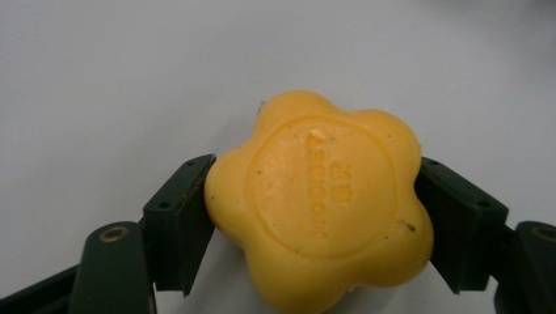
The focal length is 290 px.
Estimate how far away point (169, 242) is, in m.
0.066
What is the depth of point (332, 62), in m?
0.139
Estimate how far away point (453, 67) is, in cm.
13.7
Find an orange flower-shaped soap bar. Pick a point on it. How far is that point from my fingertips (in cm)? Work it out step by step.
Where the fingertips would meet: at (302, 176), depth: about 11.4 cm
Orange flower-shaped soap bar: at (311, 200), depth: about 6.3 cm
Forward = object depth - fingertip depth = 6.3 - 11.4 = -5.1 cm
Right of the fingertips: about -0.2 cm
Down from the fingertips: about 0.2 cm
Distance = sqrt(forward^2 + right^2 + down^2) = sqrt((-5.1)^2 + (-0.2)^2 + 0.2^2) = 5.1 cm
